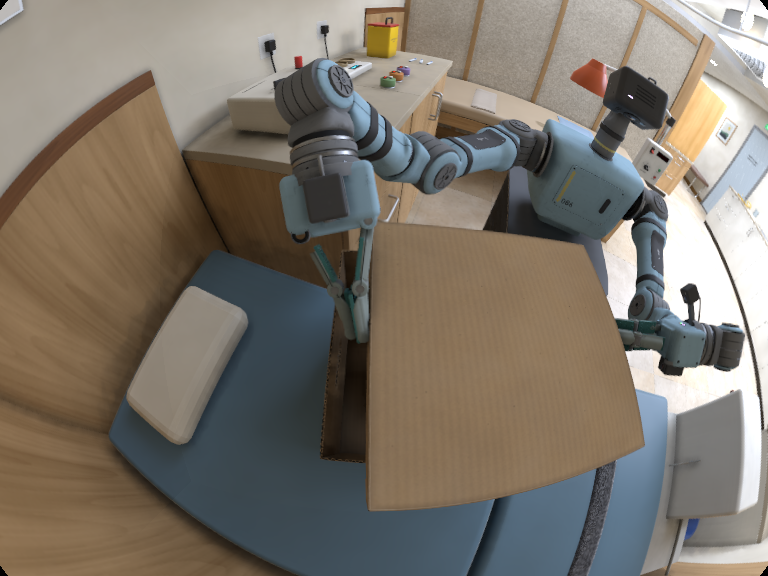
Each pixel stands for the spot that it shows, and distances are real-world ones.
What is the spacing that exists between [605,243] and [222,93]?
7.965 ft

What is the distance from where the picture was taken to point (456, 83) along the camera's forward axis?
161.6 cm

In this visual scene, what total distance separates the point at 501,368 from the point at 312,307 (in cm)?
48.4

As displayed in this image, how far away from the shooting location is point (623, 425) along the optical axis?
0.212 meters

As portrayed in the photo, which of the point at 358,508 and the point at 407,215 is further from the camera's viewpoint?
the point at 407,215

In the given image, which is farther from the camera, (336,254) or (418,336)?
(336,254)

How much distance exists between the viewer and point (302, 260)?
2.570 ft

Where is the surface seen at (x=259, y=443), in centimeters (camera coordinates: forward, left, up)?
(47.3, 24.8, -30.9)

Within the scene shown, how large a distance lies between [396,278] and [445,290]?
0.052m

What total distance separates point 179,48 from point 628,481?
1.538m

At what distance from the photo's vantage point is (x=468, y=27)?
1.359 meters

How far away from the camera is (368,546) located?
381 millimetres

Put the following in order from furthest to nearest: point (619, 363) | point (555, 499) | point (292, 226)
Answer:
1. point (555, 499)
2. point (619, 363)
3. point (292, 226)

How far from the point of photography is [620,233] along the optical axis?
180.2 cm

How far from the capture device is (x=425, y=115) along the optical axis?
40.05 inches

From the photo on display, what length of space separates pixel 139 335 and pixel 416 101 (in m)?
1.032

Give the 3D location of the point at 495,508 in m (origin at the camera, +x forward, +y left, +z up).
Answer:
(0.441, -0.234, -0.462)

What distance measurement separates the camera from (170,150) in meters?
0.505

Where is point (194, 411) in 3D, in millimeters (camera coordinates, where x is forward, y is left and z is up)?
(444, 377, -246)

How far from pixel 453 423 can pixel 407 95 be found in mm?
872

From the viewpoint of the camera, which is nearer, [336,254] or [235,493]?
[235,493]

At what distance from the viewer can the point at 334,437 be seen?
394 mm

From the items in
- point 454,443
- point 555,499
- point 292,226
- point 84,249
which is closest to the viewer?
point 454,443
